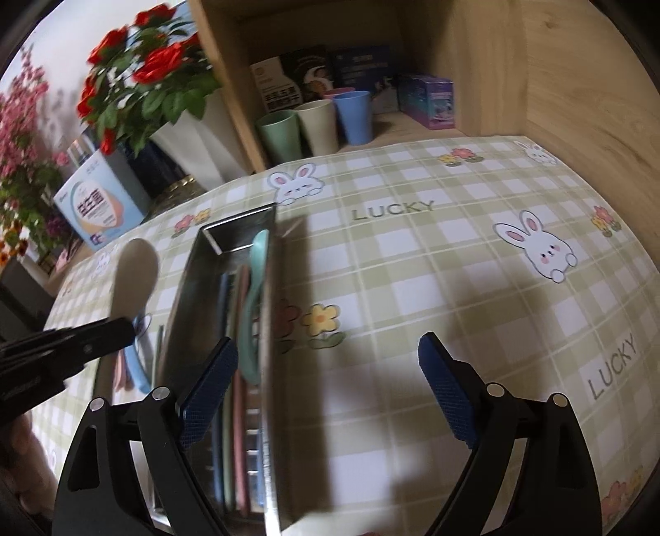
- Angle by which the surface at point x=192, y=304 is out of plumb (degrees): 5°
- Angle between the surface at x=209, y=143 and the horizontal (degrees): 78°
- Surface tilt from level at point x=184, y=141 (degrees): 74°
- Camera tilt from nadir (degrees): 43°
